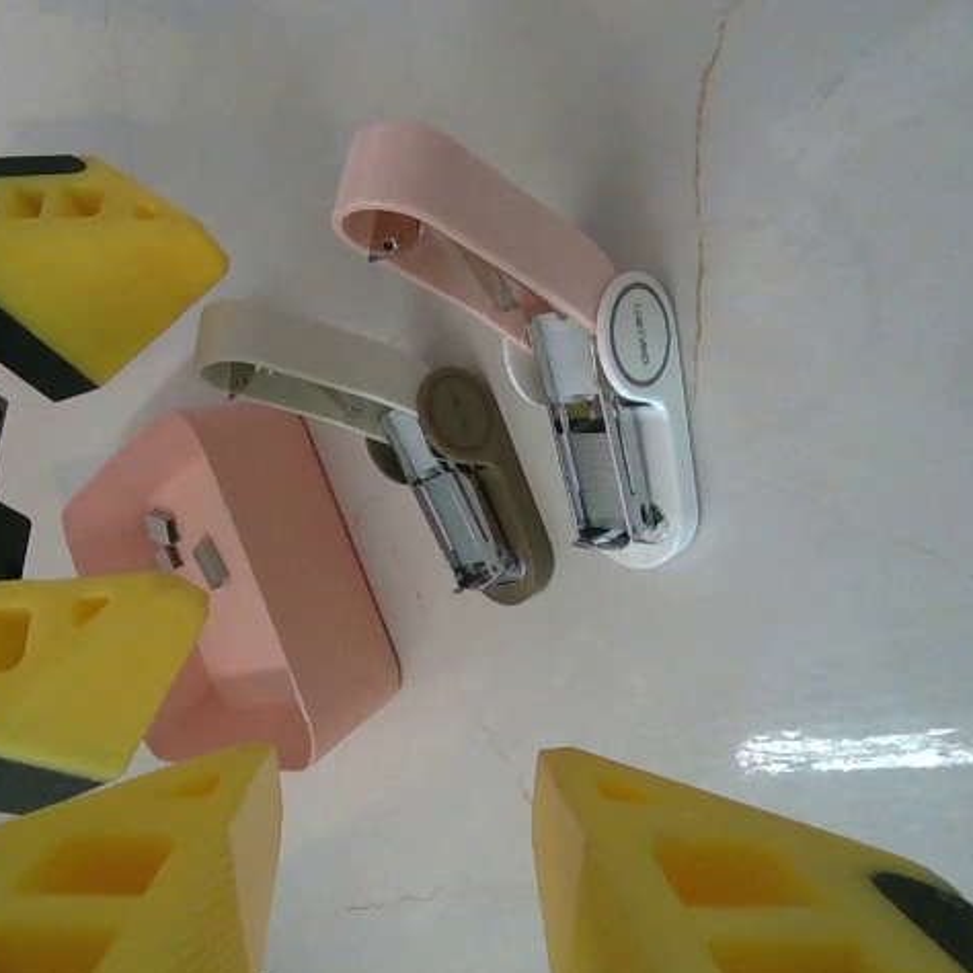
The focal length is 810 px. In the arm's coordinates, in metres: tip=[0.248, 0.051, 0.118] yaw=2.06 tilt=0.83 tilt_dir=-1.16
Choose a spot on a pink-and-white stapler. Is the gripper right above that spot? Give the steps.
Pink-and-white stapler: at (606, 393)
Spot straight below the gripper: (806, 517)
Offset right in the image: about -0.036 m
Offset up in the image: about 0.022 m
Image right, in the arm's axes = (cos(yaw), sin(yaw)) = (cos(2.06), sin(2.06)) = (-0.470, 0.883)
Image up, in the arm's axes = (-sin(yaw), cos(yaw)) = (-0.883, -0.470)
Move = offset right * image right + offset up * image up = -0.036 * (-0.470, 0.883) + 0.022 * (-0.883, -0.470) = (-0.003, -0.042) m
New position = tip + move = (0.248, 0.051) + (-0.003, -0.042) = (0.245, 0.009) m
Length of the move = sqrt((-0.003)^2 + (-0.042)^2) = 0.042 m
Lined up (within 0.02 m)? 0.042 >= 0.02, so no
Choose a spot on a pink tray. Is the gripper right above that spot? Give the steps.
Pink tray: at (300, 639)
Spot straight below the gripper: (806, 517)
Offset right in the image: about -0.127 m
Offset up in the image: about -0.075 m
Image right, in the arm's axes = (cos(yaw), sin(yaw)) = (cos(2.06), sin(2.06)) = (-0.470, 0.883)
Image up, in the arm's axes = (-sin(yaw), cos(yaw)) = (-0.883, -0.470)
Move = offset right * image right + offset up * image up = -0.127 * (-0.470, 0.883) + (-0.075) * (-0.883, -0.470) = (0.126, -0.077) m
New position = tip + move = (0.248, 0.051) + (0.126, -0.077) = (0.374, -0.026) m
Length of the move = sqrt(0.126^2 + (-0.077)^2) = 0.148 m
Lined up (within 0.02 m)? 0.148 >= 0.02, so no
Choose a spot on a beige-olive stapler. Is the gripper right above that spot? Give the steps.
Beige-olive stapler: at (442, 462)
Spot straight below the gripper: (806, 517)
Offset right in the image: about -0.083 m
Offset up in the image: about -0.007 m, after correcting for the viewing angle (in raw pixels, the point is above the landing spot)
Image right, in the arm's axes = (cos(yaw), sin(yaw)) = (cos(2.06), sin(2.06)) = (-0.470, 0.883)
Image up, in the arm's axes = (-sin(yaw), cos(yaw)) = (-0.883, -0.470)
Move = offset right * image right + offset up * image up = -0.083 * (-0.470, 0.883) + (-0.007) * (-0.883, -0.470) = (0.045, -0.070) m
New position = tip + move = (0.248, 0.051) + (0.045, -0.070) = (0.293, -0.019) m
Length of the move = sqrt(0.045^2 + (-0.070)^2) = 0.083 m
Lined up (within 0.02 m)? 0.083 >= 0.02, so no
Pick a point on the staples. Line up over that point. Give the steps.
Staples: at (208, 563)
Spot straight below the gripper: (806, 517)
Offset right in the image: about -0.241 m
Offset up in the image: about -0.104 m
Image right, in the arm's axes = (cos(yaw), sin(yaw)) = (cos(2.06), sin(2.06)) = (-0.470, 0.883)
Image up, in the arm's axes = (-sin(yaw), cos(yaw)) = (-0.883, -0.470)
Move = offset right * image right + offset up * image up = -0.241 * (-0.470, 0.883) + (-0.104) * (-0.883, -0.470) = (0.205, -0.164) m
New position = tip + move = (0.248, 0.051) + (0.205, -0.164) = (0.453, -0.113) m
Length of the move = sqrt(0.205^2 + (-0.164)^2) = 0.263 m
Lined up already (within 0.02 m)? 0.263 >= 0.02, so no
